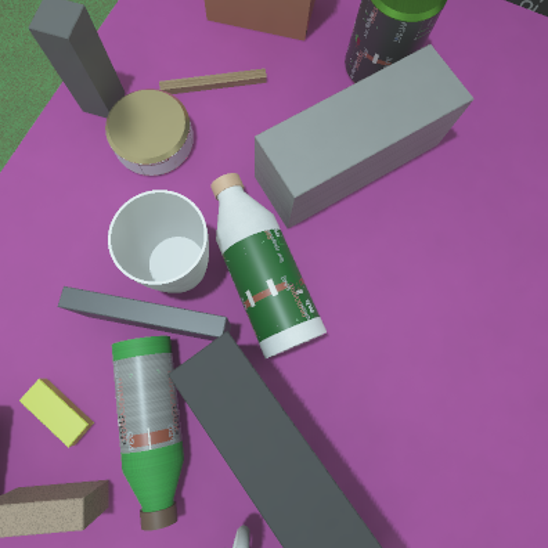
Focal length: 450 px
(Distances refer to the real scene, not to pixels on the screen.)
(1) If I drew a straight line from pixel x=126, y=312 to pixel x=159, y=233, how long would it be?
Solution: ~10 centimetres
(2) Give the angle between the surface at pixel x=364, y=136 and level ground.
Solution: ~0°
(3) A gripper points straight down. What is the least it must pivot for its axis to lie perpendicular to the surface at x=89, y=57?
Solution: ~90°
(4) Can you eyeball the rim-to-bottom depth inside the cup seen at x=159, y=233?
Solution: ~9 centimetres
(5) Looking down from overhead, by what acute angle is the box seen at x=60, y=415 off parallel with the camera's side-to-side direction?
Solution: ~39°
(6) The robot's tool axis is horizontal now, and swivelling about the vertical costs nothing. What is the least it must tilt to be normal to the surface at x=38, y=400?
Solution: ~90°
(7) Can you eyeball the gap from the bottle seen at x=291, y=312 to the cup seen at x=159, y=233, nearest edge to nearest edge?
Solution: ~1 centimetre
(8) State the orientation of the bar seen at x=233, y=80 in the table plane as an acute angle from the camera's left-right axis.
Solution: ~9°
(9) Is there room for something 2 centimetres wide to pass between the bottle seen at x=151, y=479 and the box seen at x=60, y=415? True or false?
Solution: true
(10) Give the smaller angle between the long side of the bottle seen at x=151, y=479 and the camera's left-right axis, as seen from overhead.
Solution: ~80°
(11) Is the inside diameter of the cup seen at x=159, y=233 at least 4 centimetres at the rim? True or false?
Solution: true
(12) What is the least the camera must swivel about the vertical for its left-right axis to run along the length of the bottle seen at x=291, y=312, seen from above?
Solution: ~67°
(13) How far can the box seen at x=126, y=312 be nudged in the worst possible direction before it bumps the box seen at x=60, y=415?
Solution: ~7 centimetres
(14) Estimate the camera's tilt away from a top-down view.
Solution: ~13°
